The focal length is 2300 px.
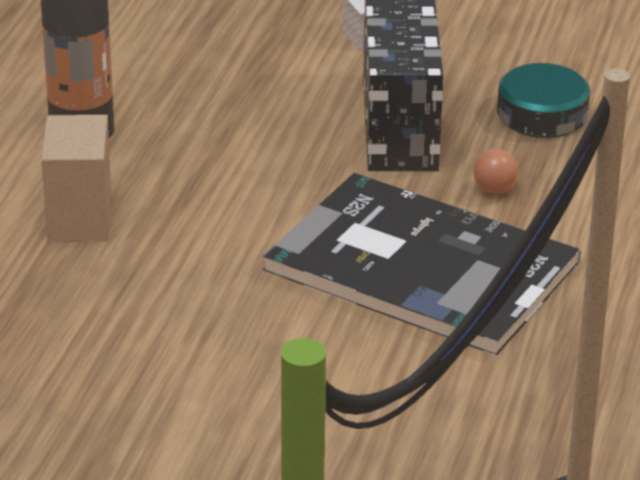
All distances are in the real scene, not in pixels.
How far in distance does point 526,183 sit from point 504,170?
47 millimetres

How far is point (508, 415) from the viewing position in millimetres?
1785

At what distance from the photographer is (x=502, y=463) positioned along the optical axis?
1.74m

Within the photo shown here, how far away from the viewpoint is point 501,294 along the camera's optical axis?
4.952 feet

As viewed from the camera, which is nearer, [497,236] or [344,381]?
[344,381]

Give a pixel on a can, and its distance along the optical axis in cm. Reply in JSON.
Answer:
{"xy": [543, 100], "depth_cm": 210.3}

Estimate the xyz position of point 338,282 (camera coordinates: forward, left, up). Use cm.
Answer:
(190.2, -1.5, -3.5)

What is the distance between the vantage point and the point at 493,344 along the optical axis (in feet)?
6.05

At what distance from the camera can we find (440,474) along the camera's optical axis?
172.7 cm

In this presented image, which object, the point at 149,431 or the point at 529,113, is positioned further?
the point at 529,113

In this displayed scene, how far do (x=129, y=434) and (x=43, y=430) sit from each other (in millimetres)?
66

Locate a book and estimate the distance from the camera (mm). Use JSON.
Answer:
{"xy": [415, 259], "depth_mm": 1930}

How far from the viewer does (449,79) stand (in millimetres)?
2200

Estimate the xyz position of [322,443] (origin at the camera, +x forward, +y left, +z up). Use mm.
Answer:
(1488, -2, -132)

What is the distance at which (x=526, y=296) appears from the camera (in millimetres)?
1888

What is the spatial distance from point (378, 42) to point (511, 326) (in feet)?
1.09

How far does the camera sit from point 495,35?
2.27 meters

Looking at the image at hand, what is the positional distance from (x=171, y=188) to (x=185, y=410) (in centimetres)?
31.2
